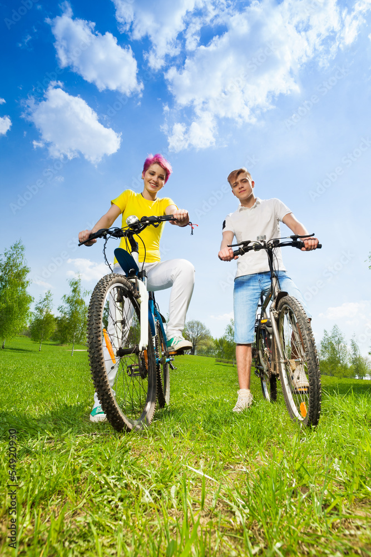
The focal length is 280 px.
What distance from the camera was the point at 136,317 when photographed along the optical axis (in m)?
3.05

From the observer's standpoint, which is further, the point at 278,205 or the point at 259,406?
the point at 278,205

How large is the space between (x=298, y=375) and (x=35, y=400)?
12.5 feet

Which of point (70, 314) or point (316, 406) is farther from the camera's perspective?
point (70, 314)

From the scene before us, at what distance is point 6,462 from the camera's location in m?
1.66

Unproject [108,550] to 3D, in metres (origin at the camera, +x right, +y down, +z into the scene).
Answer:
(-0.31, 1.08, 1.10)

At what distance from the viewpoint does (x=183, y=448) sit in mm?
2062

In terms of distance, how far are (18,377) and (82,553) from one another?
874 cm

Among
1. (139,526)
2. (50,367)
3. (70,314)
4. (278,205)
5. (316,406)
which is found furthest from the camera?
(70,314)

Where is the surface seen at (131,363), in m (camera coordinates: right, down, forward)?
(-0.56, 0.88, 2.87)

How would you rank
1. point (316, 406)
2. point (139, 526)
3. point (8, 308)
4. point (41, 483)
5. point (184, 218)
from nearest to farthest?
point (139, 526)
point (41, 483)
point (316, 406)
point (184, 218)
point (8, 308)

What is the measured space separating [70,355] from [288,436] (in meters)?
34.4

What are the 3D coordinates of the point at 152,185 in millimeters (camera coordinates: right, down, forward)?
(-467, -1317, 3928)

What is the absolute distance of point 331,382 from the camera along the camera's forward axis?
14.5 m

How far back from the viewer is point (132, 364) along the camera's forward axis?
8.96 ft

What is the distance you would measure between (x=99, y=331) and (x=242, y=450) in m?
1.34

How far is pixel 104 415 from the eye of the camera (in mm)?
2773

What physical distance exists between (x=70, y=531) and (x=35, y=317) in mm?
50737

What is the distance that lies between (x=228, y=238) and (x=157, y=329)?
183 cm

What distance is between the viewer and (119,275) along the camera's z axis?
8.58 ft

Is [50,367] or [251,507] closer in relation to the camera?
[251,507]

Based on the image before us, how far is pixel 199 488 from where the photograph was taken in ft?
5.04

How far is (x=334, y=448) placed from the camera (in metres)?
1.94
